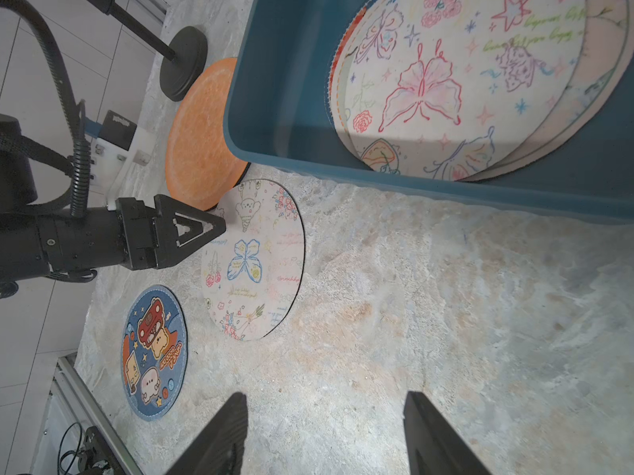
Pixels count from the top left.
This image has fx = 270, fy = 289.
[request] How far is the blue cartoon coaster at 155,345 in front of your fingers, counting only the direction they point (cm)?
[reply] 24.2 cm
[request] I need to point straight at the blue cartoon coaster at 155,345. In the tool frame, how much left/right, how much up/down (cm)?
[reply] 26.6 cm left; 21.9 cm down
